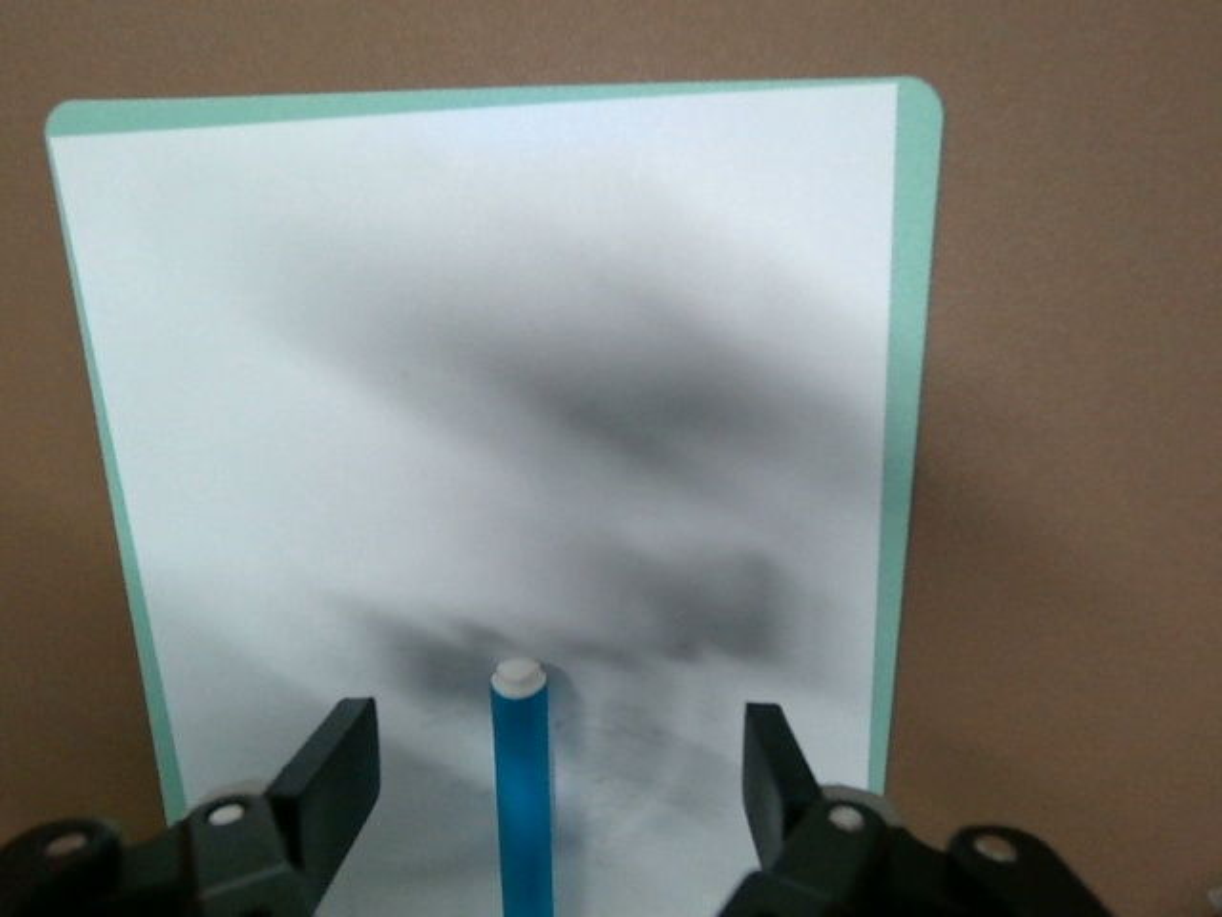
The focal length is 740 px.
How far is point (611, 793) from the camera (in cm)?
22.0
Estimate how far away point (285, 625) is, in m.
0.215
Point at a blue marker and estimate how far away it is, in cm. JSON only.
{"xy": [520, 682], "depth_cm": 20.4}
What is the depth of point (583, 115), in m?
0.178
